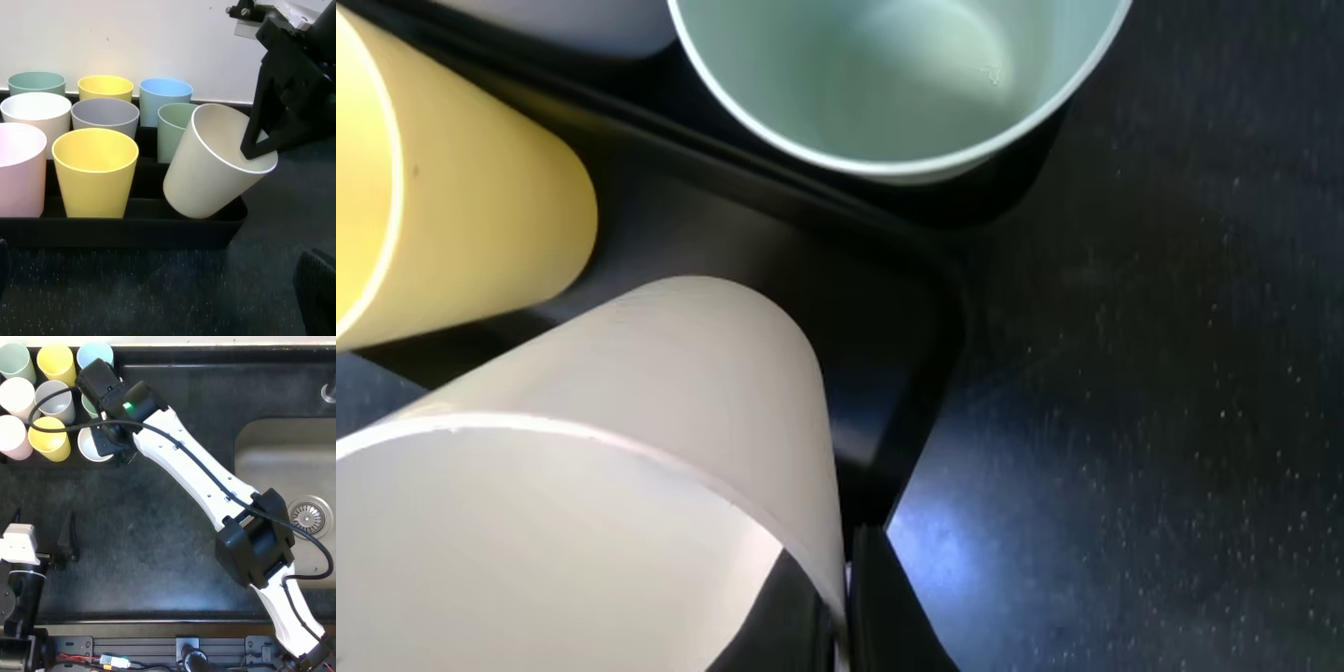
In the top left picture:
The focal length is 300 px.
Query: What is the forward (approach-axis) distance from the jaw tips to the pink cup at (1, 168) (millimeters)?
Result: Close to 144 millimeters.
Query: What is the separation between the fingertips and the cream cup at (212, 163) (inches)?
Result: 6.3 inches from the fingertips.
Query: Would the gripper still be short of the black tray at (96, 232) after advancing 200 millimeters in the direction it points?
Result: No.
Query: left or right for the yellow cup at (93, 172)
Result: Left, that's it.
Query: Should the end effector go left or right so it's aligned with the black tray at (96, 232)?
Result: My answer: left.
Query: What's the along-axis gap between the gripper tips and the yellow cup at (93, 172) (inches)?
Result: Around 6.1 inches forward.
